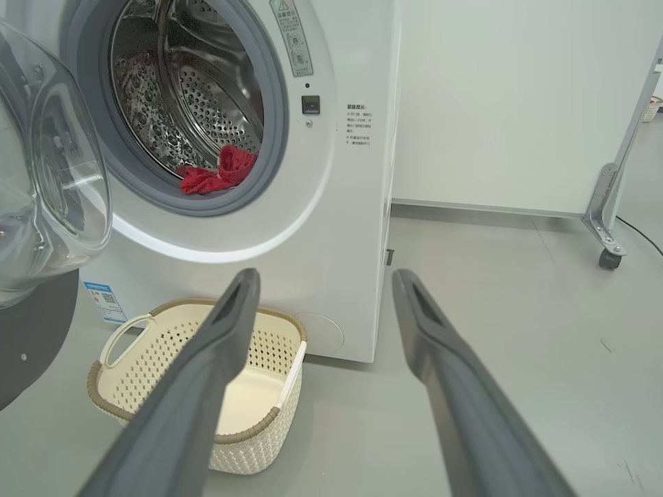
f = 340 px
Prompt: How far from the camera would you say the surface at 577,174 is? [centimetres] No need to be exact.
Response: It's 96 centimetres away.

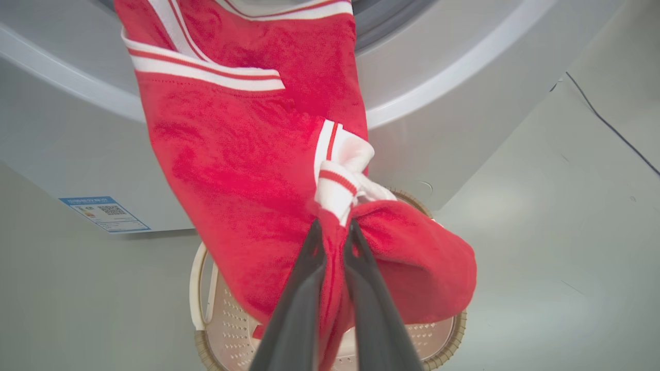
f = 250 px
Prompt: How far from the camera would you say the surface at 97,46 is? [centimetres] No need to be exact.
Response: It's 18 centimetres away.

